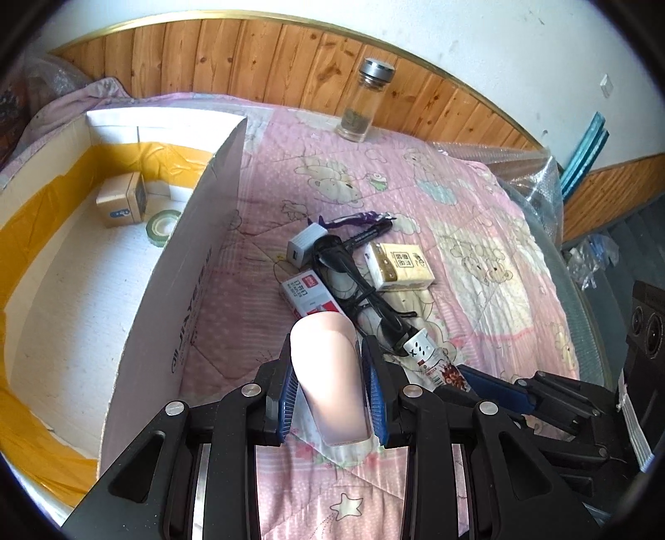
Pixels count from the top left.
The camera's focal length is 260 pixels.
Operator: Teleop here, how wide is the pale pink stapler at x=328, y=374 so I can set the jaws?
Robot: 2.4 cm
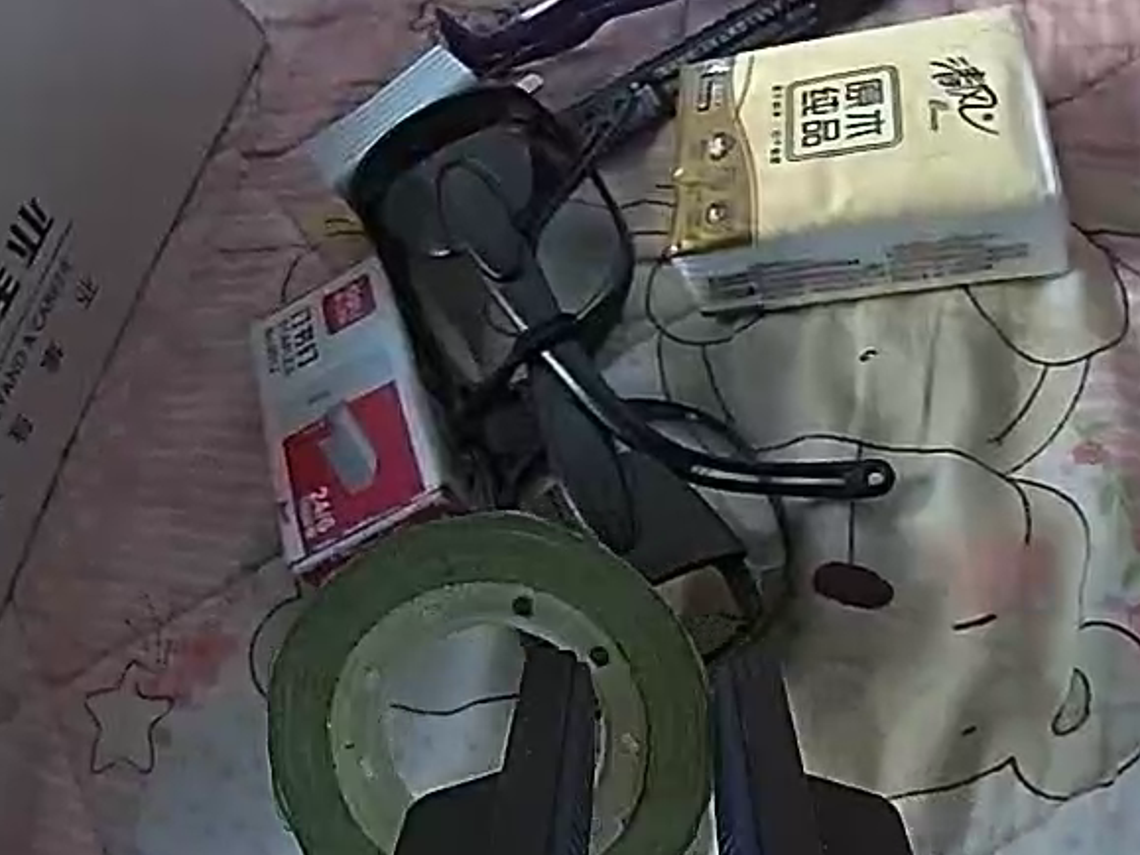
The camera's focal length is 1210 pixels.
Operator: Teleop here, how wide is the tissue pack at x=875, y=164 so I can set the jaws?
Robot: 7.3 cm
